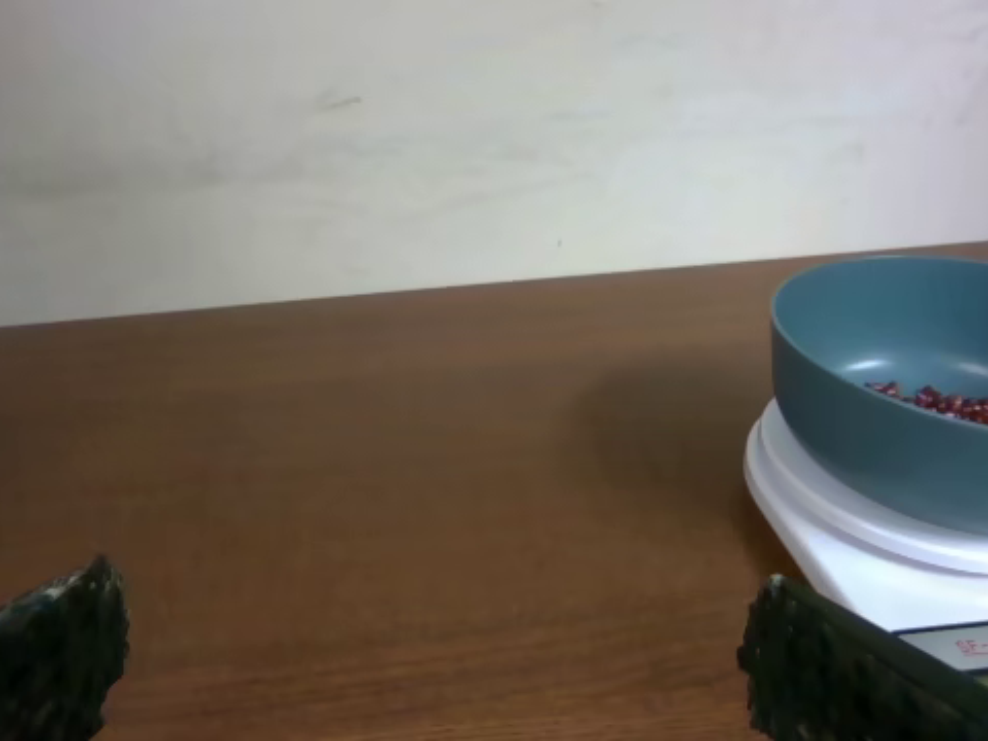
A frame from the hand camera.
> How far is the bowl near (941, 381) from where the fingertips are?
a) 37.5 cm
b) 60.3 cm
a) 37.5 cm
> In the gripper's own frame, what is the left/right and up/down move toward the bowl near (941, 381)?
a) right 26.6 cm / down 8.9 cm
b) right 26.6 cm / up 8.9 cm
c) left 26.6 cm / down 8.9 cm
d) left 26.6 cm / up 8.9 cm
a) right 26.6 cm / down 8.9 cm
